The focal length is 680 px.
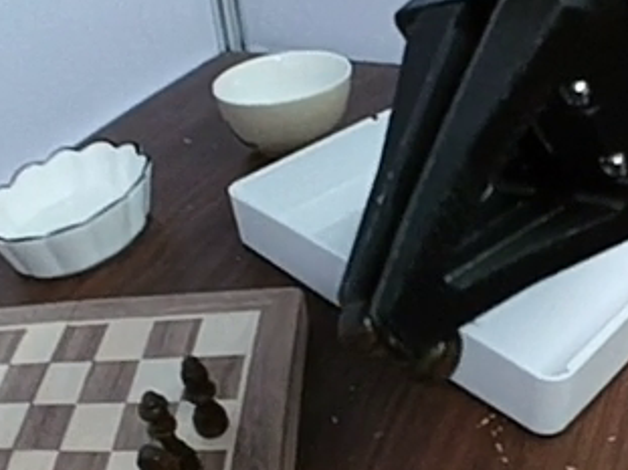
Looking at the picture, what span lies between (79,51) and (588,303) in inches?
22.96

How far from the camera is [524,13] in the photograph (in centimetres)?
12.8

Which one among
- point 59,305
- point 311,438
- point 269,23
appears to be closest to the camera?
point 311,438

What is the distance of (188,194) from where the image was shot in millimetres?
551

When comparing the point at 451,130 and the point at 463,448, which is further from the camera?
the point at 463,448

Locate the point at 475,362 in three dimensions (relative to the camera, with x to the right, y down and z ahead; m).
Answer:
(0.076, 0.060, 0.310)

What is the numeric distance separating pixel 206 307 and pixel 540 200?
0.862 feet

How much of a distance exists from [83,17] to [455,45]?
64.1 cm

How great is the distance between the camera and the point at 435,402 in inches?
13.05

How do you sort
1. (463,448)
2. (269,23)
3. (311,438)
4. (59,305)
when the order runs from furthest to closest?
(269,23)
(59,305)
(311,438)
(463,448)

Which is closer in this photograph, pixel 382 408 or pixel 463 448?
pixel 463 448

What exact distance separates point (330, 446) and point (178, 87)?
0.552m

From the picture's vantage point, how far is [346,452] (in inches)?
12.38

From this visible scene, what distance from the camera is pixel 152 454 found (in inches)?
9.23

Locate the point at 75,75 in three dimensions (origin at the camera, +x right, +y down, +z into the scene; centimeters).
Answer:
(-26.1, -17.2, 69.8)

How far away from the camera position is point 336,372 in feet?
1.183

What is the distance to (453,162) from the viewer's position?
129 mm

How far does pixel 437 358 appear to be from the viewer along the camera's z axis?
5.47 inches

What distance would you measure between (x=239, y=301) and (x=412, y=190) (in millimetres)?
255

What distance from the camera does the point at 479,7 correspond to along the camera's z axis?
150 millimetres

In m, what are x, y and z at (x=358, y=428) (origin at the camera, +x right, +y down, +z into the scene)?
(0.021, 0.095, 0.326)

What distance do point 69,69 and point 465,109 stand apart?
0.651 metres
